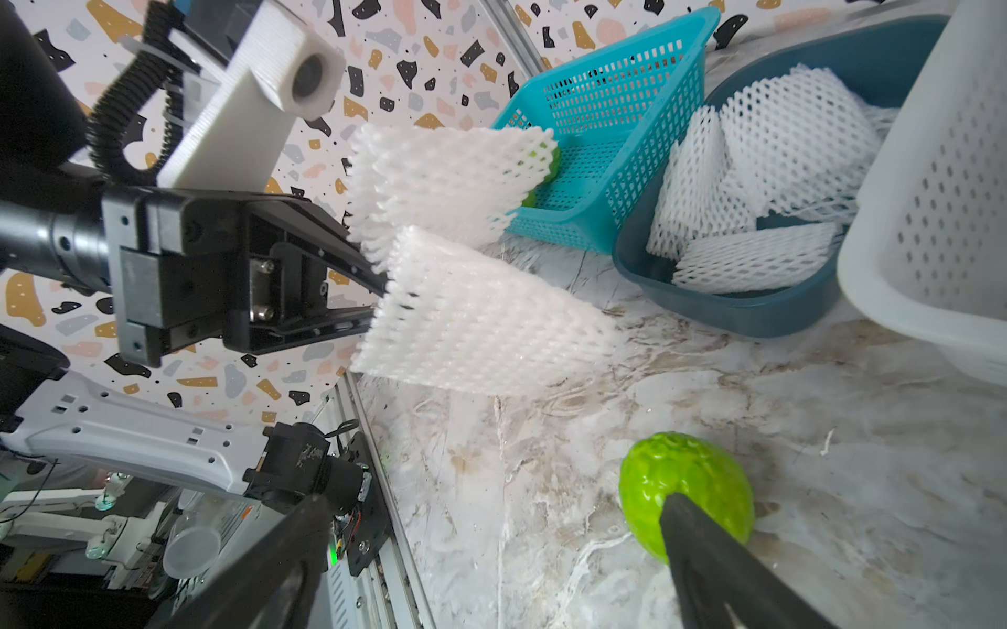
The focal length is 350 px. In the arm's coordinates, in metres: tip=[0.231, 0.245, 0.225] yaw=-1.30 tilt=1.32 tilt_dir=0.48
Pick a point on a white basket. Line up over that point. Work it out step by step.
White basket: pixel (907, 247)
Where the gripper would land: (723, 613)
Gap right in the picture ≈ 0.155 m
Gap up in the picture ≈ 0.111 m
Picture right, in the arm's axes = (cos(yaw), sin(yaw)) = (cos(-1.30), sin(-1.30)) = (0.267, -0.964)
Picture up, in the arm's axes = (-sin(yaw), cos(yaw)) = (0.964, 0.267)
Move = gap right · picture right + gap up · picture up = 0.155 · (0.267, -0.964) + 0.111 · (0.964, 0.267) = (0.148, -0.120) m
New position = tip + move = (0.231, 0.245) + (0.148, -0.120) = (0.379, 0.125) m
Distance to move = √(0.148² + (-0.120)²) = 0.191 m
Lined up before moving (within 0.02 m)? 0.191 ≥ 0.02, so no
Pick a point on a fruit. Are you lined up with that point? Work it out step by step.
Fruit: pixel (673, 462)
Where the gripper would land: (723, 613)
Gap right in the picture ≈ 0.016 m, ignoring height (the point only appears left of the landing spot because of the viewpoint)
Gap up in the picture ≈ 0.057 m
Picture right, in the arm's axes = (cos(yaw), sin(yaw)) = (cos(-1.30), sin(-1.30)) = (0.267, -0.964)
Picture up, in the arm's axes = (-sin(yaw), cos(yaw)) = (0.964, 0.267)
Move = gap right · picture right + gap up · picture up = 0.016 · (0.267, -0.964) + 0.057 · (0.964, 0.267) = (0.059, 0.000) m
New position = tip + move = (0.231, 0.245) + (0.059, 0.000) = (0.290, 0.245) m
Distance to move = √(0.059² + 0.000²) = 0.059 m
Lined up (within 0.02 m)? 0.059 ≥ 0.02, so no
